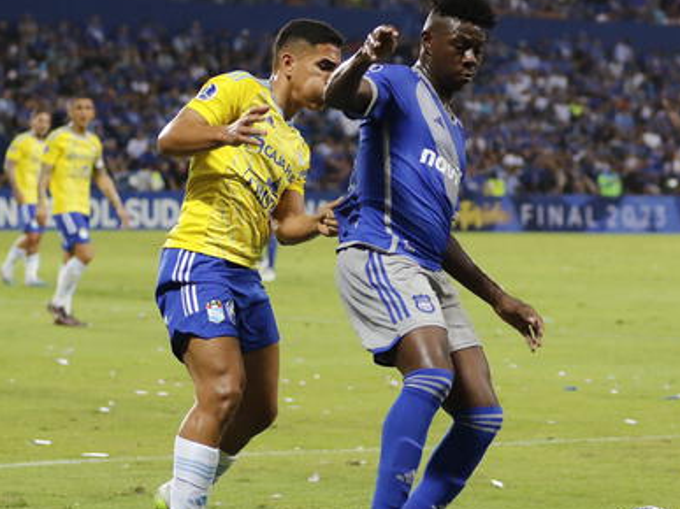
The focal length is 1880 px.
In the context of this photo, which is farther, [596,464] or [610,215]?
[610,215]

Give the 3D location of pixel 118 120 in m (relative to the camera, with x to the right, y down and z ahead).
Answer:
(-5.79, -3.51, 49.19)

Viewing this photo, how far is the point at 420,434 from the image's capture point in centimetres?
720

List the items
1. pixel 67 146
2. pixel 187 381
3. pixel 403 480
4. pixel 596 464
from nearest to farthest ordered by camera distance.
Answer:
1. pixel 403 480
2. pixel 596 464
3. pixel 187 381
4. pixel 67 146

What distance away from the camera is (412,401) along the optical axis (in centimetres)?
720

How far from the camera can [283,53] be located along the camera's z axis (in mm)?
8096

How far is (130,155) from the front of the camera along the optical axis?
156 ft

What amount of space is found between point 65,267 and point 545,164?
3299 centimetres

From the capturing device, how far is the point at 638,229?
5089 centimetres

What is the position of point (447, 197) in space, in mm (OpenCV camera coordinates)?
(438, -233, 7664)

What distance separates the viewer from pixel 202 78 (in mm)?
51566

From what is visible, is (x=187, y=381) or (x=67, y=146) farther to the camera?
(x=67, y=146)

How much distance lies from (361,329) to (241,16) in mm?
47319

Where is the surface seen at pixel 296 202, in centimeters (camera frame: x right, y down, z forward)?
(-19, -23, 820)

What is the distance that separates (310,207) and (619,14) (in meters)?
20.7

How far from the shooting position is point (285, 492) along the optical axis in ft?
31.8

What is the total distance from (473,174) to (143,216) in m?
10.7

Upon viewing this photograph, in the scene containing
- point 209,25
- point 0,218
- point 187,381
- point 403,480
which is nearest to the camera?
point 403,480

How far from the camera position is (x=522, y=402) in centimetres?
1435

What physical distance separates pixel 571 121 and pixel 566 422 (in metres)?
44.2

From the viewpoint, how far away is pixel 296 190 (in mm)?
8274

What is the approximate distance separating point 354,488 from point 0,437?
300 cm
